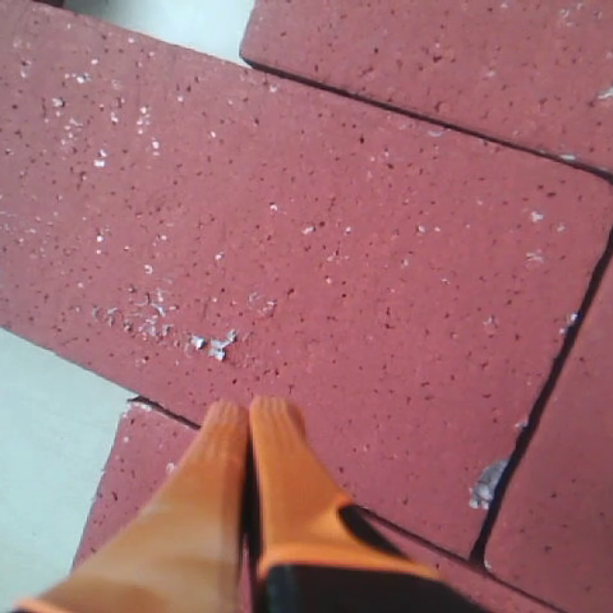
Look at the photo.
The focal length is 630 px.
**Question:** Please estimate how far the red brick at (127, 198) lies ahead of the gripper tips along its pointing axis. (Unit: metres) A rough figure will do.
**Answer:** ~0.12 metres

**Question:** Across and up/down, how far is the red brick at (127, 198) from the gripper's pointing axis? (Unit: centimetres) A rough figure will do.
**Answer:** 4 centimetres to the left, then 2 centimetres up

